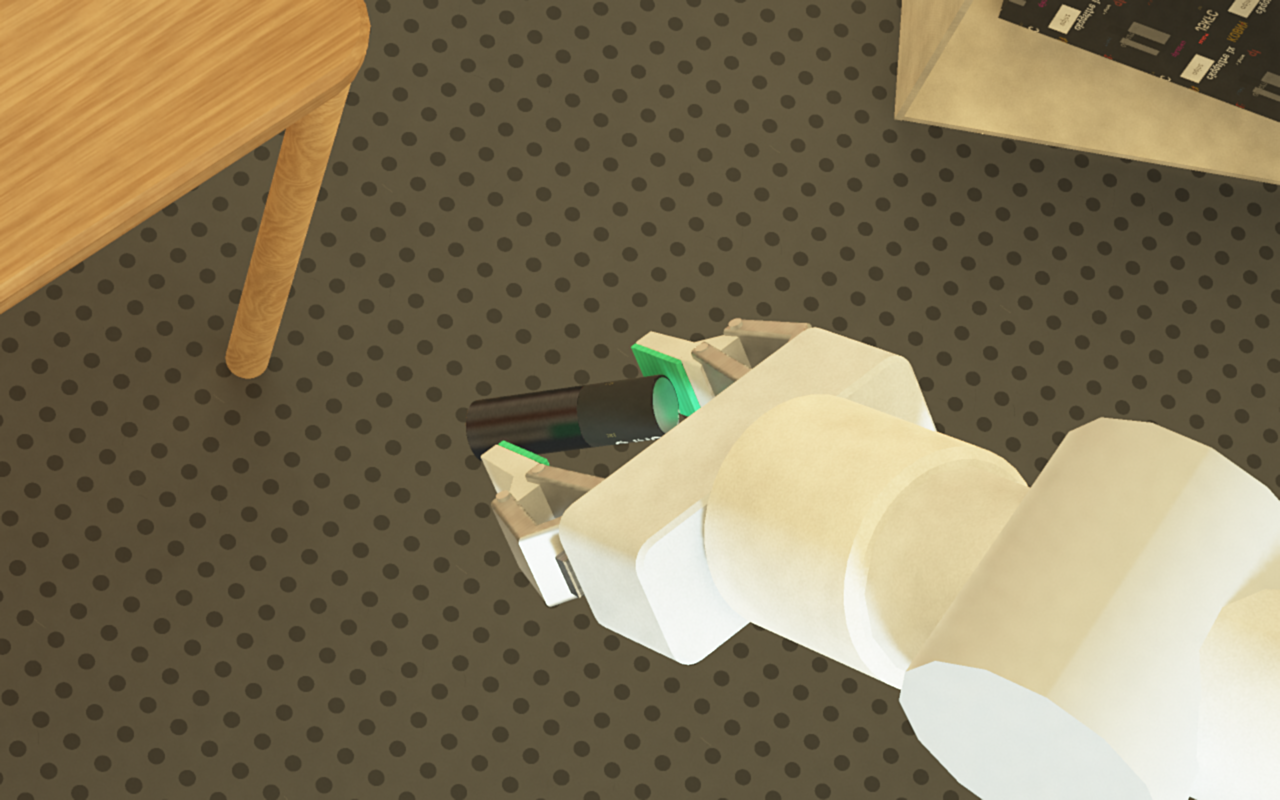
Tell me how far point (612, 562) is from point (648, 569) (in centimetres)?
1.5

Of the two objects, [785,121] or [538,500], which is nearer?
[538,500]

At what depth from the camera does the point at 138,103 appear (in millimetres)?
2068

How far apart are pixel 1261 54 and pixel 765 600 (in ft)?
5.230

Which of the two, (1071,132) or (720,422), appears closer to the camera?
(720,422)

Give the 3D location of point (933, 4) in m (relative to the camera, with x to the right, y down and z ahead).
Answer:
(0.198, -0.267, 2.618)

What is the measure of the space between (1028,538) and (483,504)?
4.830ft

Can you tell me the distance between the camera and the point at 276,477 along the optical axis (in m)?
2.497

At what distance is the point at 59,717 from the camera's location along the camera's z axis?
2409mm

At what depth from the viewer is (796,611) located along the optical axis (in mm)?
1141

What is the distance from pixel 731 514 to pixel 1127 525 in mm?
150

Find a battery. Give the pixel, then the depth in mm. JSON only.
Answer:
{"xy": [575, 416], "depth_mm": 1277}

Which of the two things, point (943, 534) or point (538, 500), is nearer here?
point (943, 534)

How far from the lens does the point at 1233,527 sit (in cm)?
105.3

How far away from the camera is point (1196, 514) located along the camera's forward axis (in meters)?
1.052

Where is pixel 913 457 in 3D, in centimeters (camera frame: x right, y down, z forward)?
(7.9, 1.7, 112.2)

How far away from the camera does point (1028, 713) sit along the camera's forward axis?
1.037 meters

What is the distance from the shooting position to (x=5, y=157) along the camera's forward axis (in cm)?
204.0
